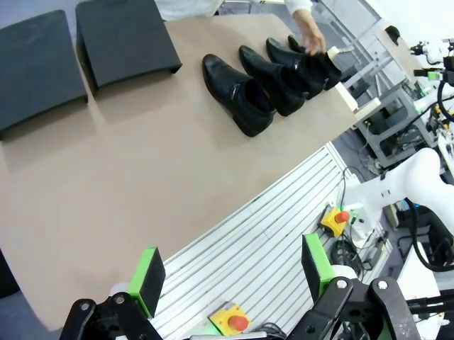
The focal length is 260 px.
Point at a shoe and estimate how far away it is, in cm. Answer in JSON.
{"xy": [234, 88], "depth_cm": 60.6}
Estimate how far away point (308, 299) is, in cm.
73.3
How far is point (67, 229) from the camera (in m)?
0.411
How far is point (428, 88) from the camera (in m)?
2.313
